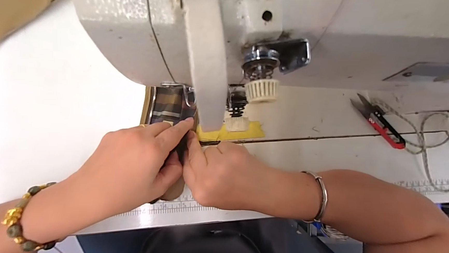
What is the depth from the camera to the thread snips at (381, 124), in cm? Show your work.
Opposite edges: (357, 94), (405, 147)
Physical span across the line of sight ~ 11.0 cm
Span in the image = sqrt((405 - 357)**2 + (147 - 94)**2) = 72 px
Focal length ~ 200 px
Distance = focal length * physical span / span in the image = 200 * 11.0 / 72 = 30.6 cm
